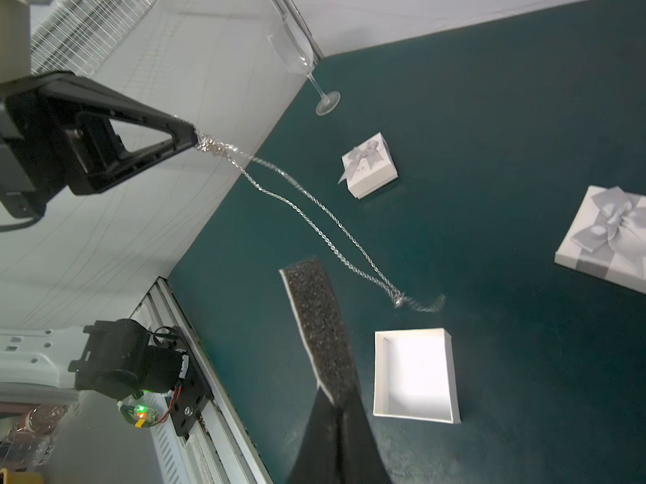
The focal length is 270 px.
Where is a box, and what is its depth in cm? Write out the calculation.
Position in the image: (630, 237)
Edges: (614, 282), (644, 196)
Apparent span = sqrt((644 - 614)^2 + (282 - 196)^2) = 91 px
Actual span ≈ 7.5 cm
Depth = focal length * actual span / apparent span = 270 * 7.5 / 91 = 22.3 cm
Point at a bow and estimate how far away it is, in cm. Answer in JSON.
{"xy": [369, 153], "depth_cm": 43.6}
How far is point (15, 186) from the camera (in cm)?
16.7
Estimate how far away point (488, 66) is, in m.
0.437
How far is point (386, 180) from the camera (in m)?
0.427
